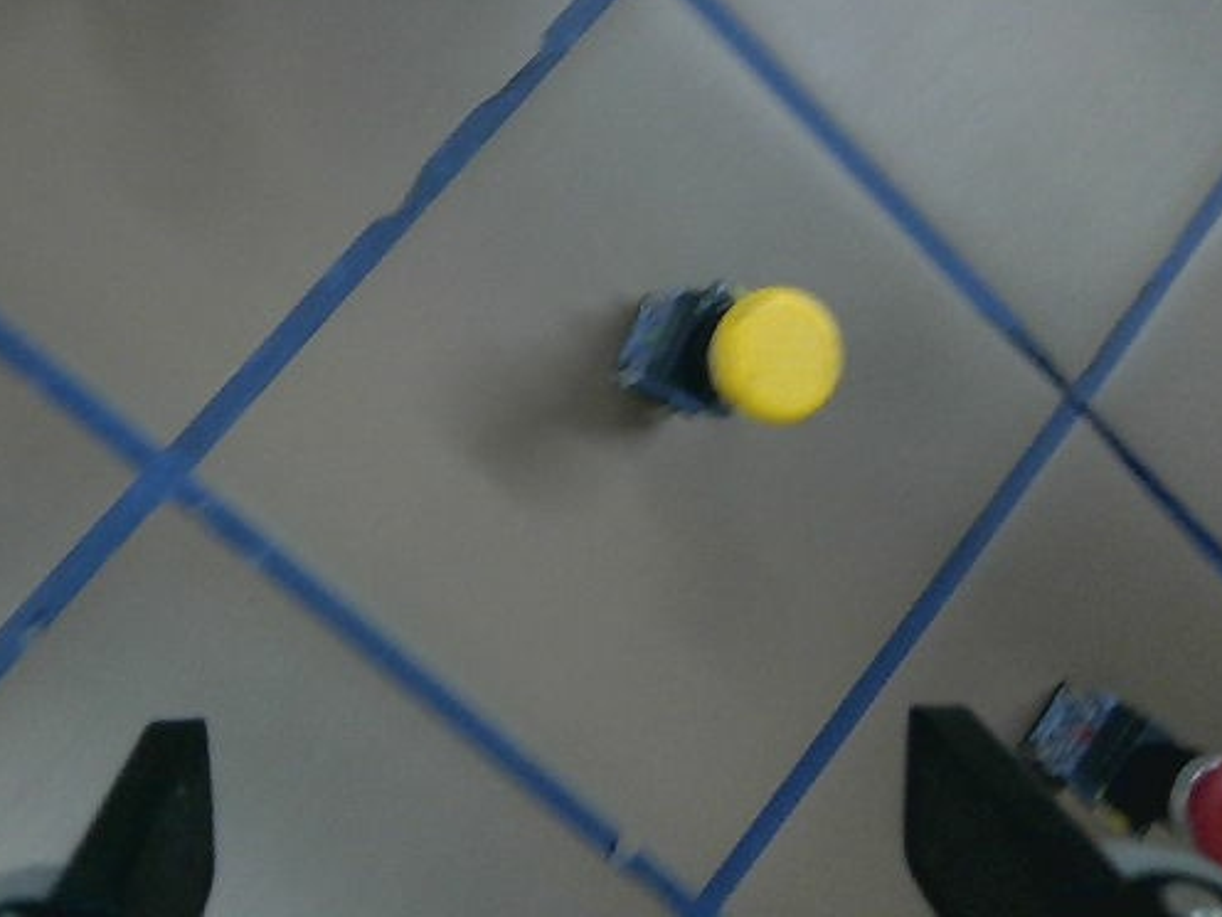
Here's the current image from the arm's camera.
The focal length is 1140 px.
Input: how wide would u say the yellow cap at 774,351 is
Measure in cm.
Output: I'd put it at 3.6 cm.
